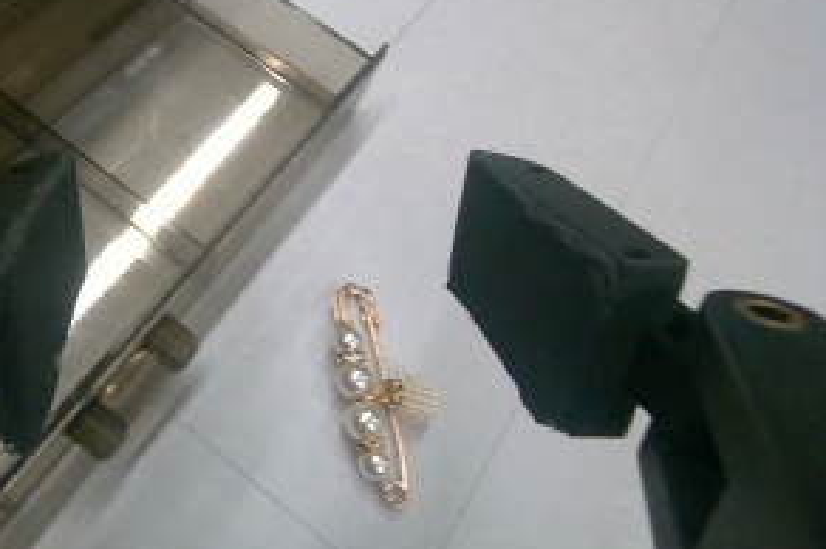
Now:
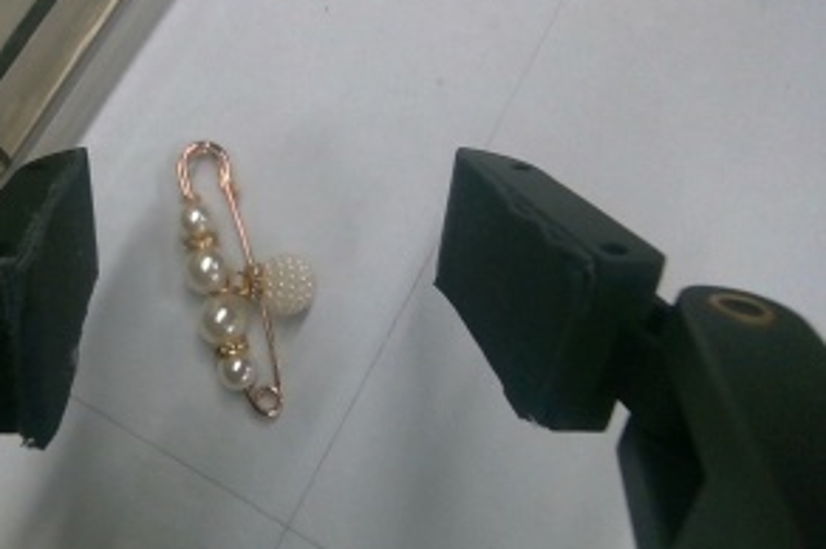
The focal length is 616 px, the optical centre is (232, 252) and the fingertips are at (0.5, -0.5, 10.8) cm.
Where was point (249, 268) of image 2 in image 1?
[388, 382]
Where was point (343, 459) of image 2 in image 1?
out of view
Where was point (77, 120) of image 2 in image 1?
[256, 256]
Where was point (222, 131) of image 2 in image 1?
[365, 278]
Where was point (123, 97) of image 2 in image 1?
[290, 245]
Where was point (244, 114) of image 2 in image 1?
[382, 269]
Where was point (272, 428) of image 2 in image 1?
[398, 520]
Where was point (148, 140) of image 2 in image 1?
[309, 277]
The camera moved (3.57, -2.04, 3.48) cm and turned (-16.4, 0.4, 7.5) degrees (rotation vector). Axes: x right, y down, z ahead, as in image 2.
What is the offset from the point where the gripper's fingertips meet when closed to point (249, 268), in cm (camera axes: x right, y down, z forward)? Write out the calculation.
In image 1: (388, 382)
Lens distortion: small
Without the rotation = (388, 382) rotated by (16.4, -0.4, -7.5) degrees = (385, 183)
Shift in x = 385 − 249 = 136 px
Pixels from centre = 385 − 232 = 153 px
Depth = (focal length × move right − pixels from centre × move ahead) / shift = (616 × 3.57 − 153 × 3.48) / 136 = (2199.12 − 532.44) / 136 = 1666.68 / 136 = 12.3 cm
Right of the camera = (x − centre x) × depth / focal length = (249 − 232) × 12.3 / 616 = 0.3 cm
Down from the camera = (y − centre y) × depth / focal length = (268 − 252) × 12.3 / 616 = 0.3 cm
From the fingertips = (right, down, depth) − fingertips = (0.3, 0.3, 12.3) − (0.5, -0.5, 10.8) = (-0.2, 0.8, 1.5) cm
Between the fingers? maybe
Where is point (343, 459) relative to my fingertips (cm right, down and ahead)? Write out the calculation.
In image 1: out of view, so can't triangulate
Depth by eye ≈ 12.2 cm
Right of the camera = (x − centre x) × depth / focal length = (343 − 232) × 12.2 / 616 = 2.2 cm
Down from the camera = (y − centre y) × depth / focal length = (459 − 252) × 12.2 / 616 = 4.1 cm
From the fingertips = (right, down, depth) − fingertips = (2.2, 4.1, 12.2) − (0.5, -0.5, 10.8) = (1.7, 4.6, 1.4) cm
Between the fingers? no
